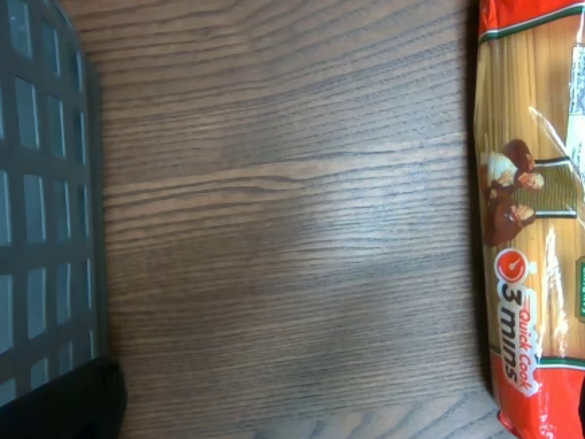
How far is the pasta packet at x=541, y=176 beyond where the jaws currently end, along the gripper axis?
1: 5.6 in
2: 2.8 in
3: 1.4 in
4: 11.0 in
Answer:
1
Where is the pasta packet at x=541, y=176 left-right relative to the gripper fingers, and how far?
1: 4.0 in to the right
2: 4.0 in to the left
Answer:
1
